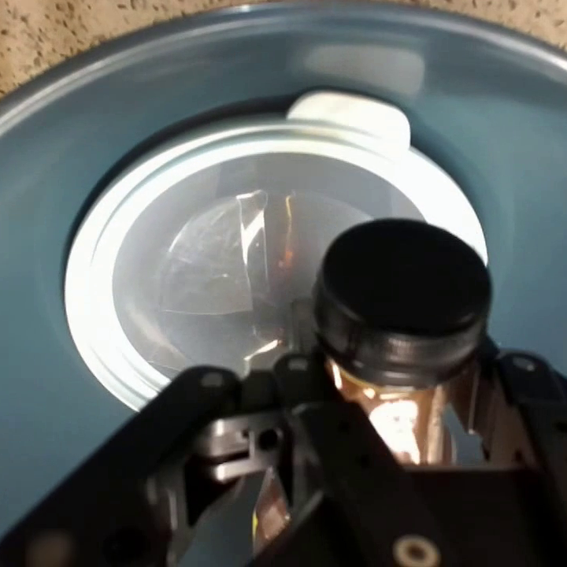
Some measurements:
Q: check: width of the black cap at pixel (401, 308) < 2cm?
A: No.
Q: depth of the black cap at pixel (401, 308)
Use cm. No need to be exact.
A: 13
